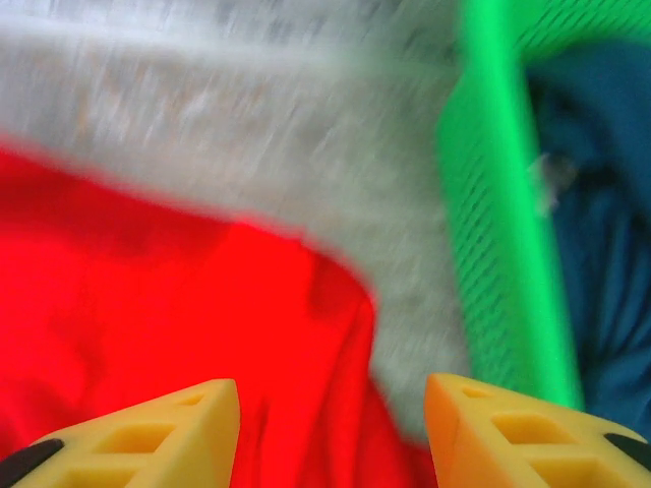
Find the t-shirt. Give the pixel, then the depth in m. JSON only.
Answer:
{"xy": [183, 315], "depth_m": 0.188}

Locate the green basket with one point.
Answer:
(498, 224)

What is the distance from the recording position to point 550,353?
0.112 metres

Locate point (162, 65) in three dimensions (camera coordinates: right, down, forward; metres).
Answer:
(-0.086, -0.093, 0.205)

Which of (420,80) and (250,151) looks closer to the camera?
(250,151)

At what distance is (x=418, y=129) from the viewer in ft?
0.759

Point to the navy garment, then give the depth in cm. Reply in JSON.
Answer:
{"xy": [600, 214], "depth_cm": 17.2}

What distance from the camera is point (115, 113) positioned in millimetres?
195

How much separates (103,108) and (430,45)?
189 millimetres

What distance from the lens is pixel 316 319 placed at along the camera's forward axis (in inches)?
7.79

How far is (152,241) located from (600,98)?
20.9cm

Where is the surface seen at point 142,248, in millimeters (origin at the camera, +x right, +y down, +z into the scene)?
(-88, 2, 189)

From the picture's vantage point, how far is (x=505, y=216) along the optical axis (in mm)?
125

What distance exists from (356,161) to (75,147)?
0.140 metres

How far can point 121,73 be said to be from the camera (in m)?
0.199

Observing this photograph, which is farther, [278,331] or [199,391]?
[278,331]

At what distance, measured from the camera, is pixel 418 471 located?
0.179 meters

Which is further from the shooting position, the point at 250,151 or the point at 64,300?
the point at 250,151

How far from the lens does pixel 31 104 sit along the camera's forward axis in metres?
0.187

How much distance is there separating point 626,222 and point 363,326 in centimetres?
12.4
